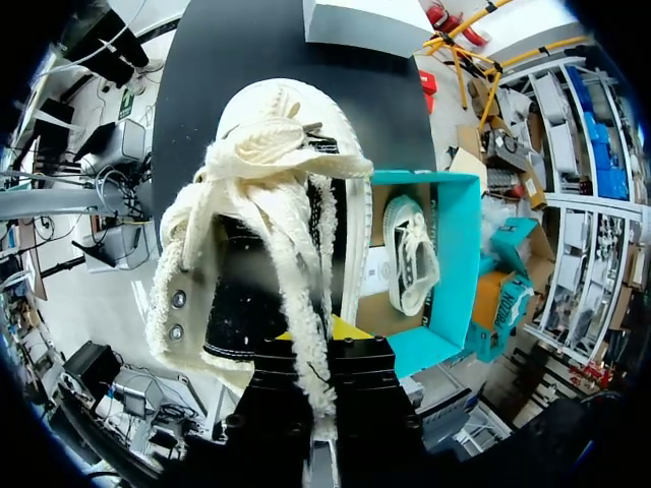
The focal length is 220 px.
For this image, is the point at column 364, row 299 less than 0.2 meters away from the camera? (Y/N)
N
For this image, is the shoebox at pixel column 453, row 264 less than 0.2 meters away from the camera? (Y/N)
N
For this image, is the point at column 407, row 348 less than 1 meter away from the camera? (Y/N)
Y
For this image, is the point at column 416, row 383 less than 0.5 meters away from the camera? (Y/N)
N
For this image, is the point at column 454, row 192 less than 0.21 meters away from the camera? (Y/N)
N
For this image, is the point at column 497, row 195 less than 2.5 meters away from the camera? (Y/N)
Y
